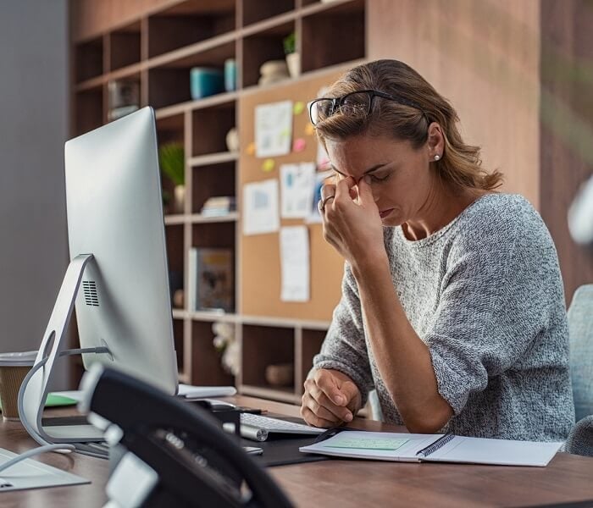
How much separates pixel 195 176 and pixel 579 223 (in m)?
2.29

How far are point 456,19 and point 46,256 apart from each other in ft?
7.81

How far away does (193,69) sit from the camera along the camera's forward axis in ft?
14.6

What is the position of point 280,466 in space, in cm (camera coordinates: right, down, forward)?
(-2, 27, 120)

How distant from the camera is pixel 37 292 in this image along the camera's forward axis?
435cm

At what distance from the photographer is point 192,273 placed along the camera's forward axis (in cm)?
429

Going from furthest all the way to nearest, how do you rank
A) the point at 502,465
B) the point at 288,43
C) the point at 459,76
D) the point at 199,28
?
the point at 199,28 > the point at 288,43 > the point at 459,76 > the point at 502,465

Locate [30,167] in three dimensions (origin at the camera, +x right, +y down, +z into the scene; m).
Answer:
(-1.24, -0.40, 4.37)

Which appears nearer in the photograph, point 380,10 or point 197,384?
point 380,10

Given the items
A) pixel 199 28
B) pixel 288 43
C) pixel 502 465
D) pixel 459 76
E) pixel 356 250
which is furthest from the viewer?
pixel 199 28

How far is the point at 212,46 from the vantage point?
13.9ft

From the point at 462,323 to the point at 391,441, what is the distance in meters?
0.27

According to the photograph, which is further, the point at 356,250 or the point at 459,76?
the point at 459,76

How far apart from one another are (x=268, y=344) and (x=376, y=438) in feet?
8.95

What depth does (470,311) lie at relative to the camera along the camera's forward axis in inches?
60.2

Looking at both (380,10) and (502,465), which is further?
(380,10)

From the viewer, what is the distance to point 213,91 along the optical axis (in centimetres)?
438

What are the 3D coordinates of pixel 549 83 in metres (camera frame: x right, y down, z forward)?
(0.71, -0.48, 2.62)

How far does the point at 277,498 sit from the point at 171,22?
14.1 ft

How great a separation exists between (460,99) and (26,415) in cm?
183

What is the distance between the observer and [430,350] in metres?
1.50

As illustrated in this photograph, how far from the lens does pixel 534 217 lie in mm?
1670

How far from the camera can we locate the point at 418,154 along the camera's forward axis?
1.69 metres
